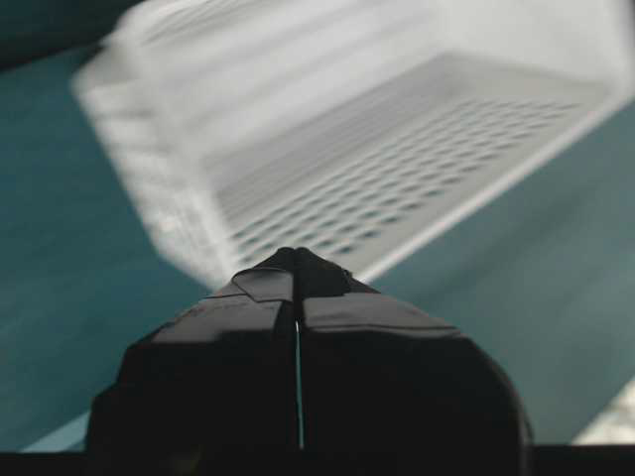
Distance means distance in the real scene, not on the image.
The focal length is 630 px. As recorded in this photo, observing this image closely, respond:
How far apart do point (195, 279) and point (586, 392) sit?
1.411 ft

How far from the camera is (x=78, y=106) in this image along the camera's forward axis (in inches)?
12.95

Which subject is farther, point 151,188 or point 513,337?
point 513,337

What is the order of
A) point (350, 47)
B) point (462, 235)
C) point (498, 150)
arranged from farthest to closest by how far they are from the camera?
point (462, 235) > point (350, 47) > point (498, 150)

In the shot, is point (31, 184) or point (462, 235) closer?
point (31, 184)

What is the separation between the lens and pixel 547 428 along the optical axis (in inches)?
22.79

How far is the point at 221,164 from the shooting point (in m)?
0.377

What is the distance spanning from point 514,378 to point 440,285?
128mm

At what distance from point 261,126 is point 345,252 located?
12.1cm

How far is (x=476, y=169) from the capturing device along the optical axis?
34.9 cm

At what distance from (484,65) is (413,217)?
19.8 centimetres

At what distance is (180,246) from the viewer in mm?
310

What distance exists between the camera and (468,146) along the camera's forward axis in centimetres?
38.1

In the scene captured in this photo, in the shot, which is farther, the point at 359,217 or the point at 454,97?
the point at 454,97

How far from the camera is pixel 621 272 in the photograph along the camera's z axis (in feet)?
2.032

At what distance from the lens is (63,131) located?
0.326m

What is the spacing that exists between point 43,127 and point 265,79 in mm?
135

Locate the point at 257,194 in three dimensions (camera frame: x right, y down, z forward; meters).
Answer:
(-0.030, -0.024, 0.392)

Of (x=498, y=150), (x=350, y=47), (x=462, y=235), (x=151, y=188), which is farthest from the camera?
(x=462, y=235)

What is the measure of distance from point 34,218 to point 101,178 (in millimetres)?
40

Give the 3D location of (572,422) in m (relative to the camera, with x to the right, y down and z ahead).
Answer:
(0.256, 0.181, 0.602)

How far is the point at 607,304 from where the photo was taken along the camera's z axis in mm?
612

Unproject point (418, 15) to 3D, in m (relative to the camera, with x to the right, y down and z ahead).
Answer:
(0.080, -0.156, 0.449)
